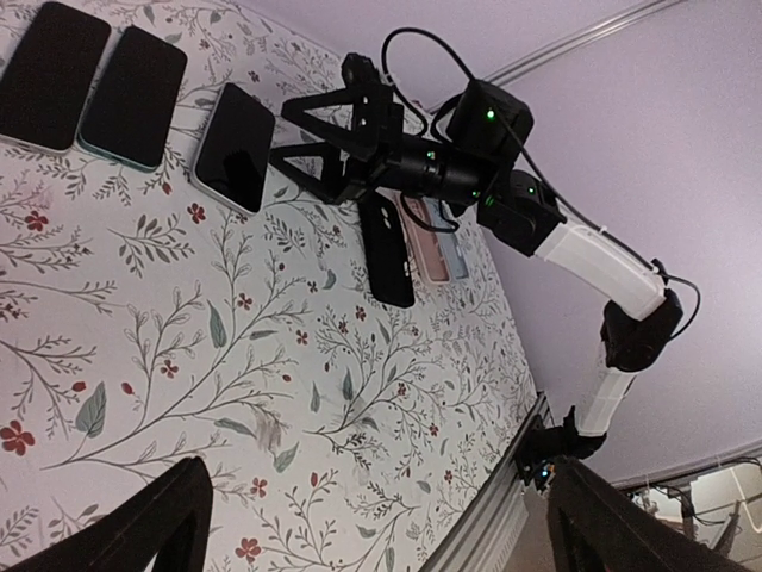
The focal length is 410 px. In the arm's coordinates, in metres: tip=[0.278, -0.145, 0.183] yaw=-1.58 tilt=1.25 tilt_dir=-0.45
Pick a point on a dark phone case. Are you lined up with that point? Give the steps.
Dark phone case: pixel (387, 262)
Going straight down, the gripper lands at: (133, 478)
Offset right in the picture: about 0.233 m
Offset up in the picture: about 0.280 m
Picture right, in the arm's axes = (cos(yaw), sin(yaw)) = (cos(-1.58), sin(-1.58)) = (-0.009, -1.000)
Picture up, in the arm's axes = (-sin(yaw), cos(yaw)) = (1.000, -0.009)
Move = offset right * picture right + offset up * picture up = 0.233 * (-0.009, -1.000) + 0.280 * (1.000, -0.009) = (0.278, -0.236) m
Target = tip + move = (0.278, -0.145) + (0.278, -0.236) = (0.556, -0.381) m
Length of the move = sqrt(0.278^2 + (-0.236)^2) = 0.365 m
Lined up (within 0.02 m)? 0.365 >= 0.02, so no
